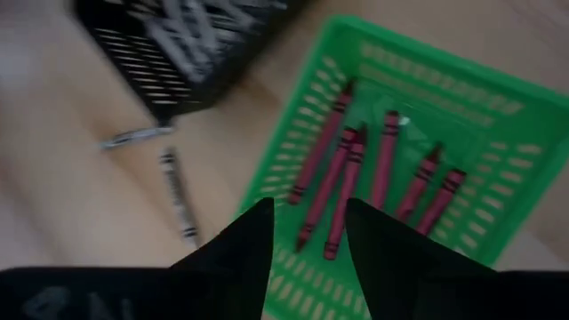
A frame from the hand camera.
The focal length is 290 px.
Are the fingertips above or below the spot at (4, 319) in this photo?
Above
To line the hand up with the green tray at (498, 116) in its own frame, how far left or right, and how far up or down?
9.7cm right, 2.8cm up
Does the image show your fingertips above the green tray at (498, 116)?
No
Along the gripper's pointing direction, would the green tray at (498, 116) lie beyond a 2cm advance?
Yes
